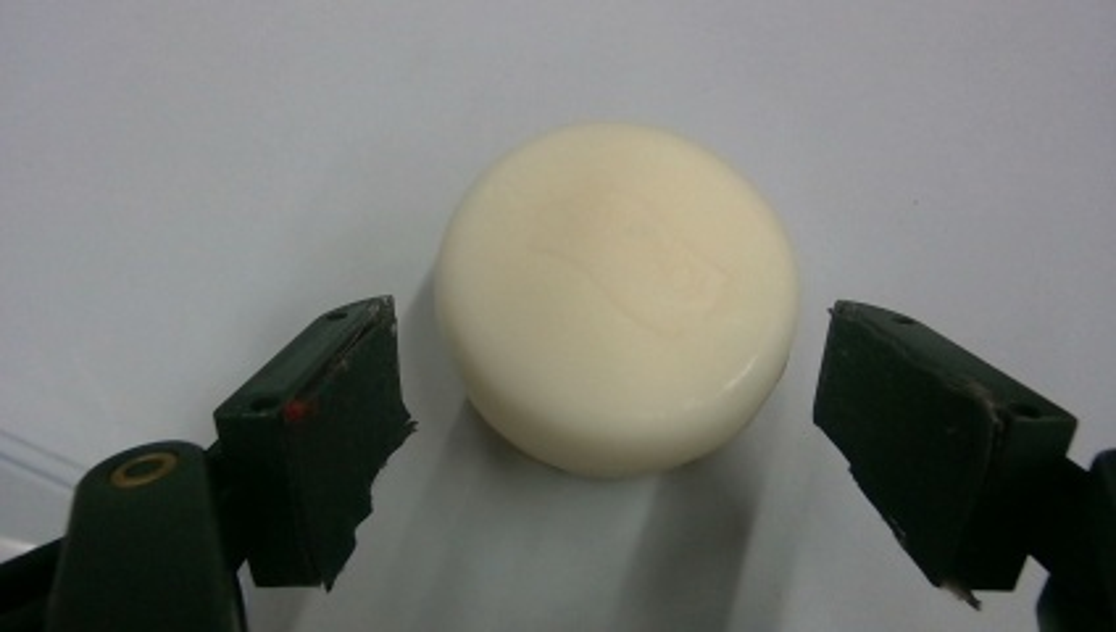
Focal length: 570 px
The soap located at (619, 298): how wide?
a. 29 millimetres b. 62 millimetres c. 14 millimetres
b

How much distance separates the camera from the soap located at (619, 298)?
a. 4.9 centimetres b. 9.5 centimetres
b

